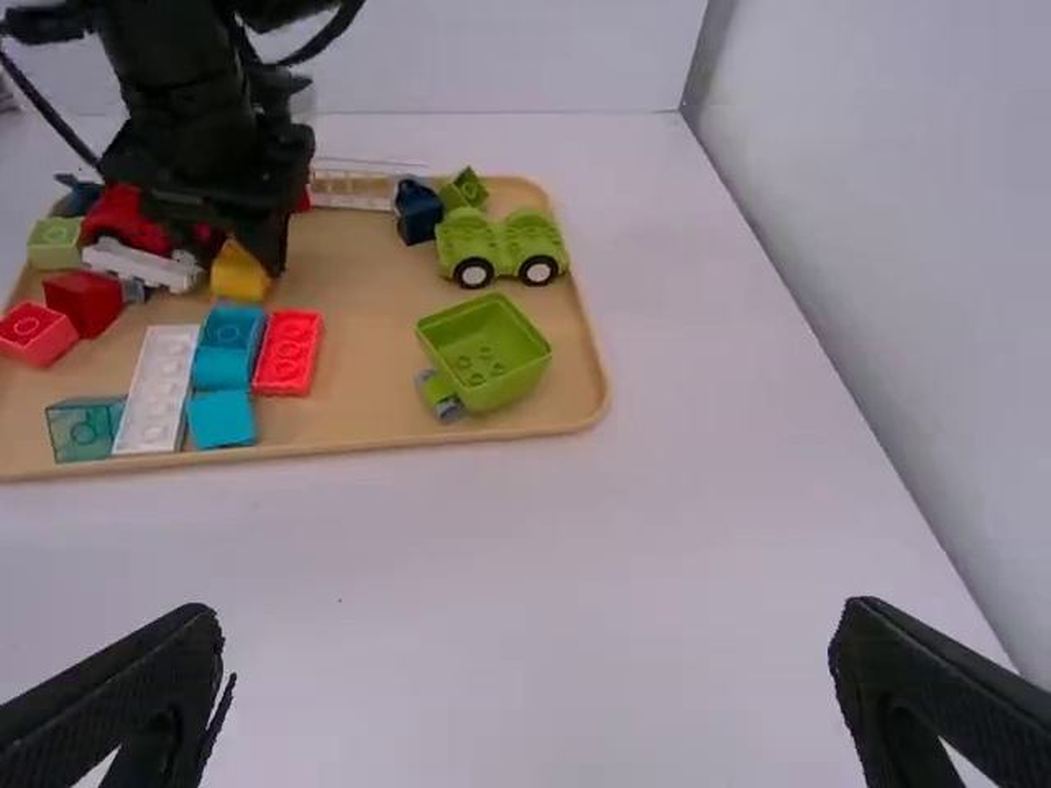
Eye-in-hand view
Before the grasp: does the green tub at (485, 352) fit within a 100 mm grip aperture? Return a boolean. True
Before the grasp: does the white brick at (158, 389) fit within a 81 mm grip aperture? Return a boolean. True
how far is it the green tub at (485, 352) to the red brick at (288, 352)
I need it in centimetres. Around 12.6 cm
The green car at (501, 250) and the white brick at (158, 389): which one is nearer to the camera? The white brick
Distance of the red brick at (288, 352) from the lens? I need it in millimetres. Around 410 mm
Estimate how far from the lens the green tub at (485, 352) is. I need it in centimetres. Around 41.0 cm
